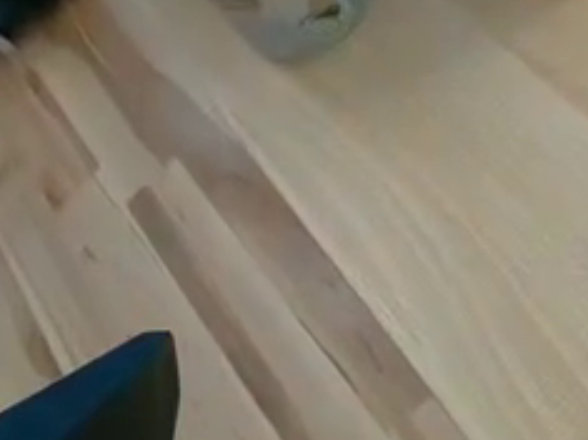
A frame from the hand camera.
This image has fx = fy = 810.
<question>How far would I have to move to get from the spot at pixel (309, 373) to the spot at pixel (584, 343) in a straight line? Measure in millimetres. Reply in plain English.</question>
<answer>About 222 millimetres, straight-line.</answer>
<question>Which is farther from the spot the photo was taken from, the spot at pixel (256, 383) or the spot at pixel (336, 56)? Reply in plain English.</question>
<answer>The spot at pixel (256, 383) is further away.</answer>
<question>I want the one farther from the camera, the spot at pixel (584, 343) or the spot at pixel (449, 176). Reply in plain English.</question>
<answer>The spot at pixel (449, 176) is the more distant one.</answer>
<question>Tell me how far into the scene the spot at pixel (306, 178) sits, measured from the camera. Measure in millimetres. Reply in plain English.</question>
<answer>Maybe 279 millimetres.</answer>
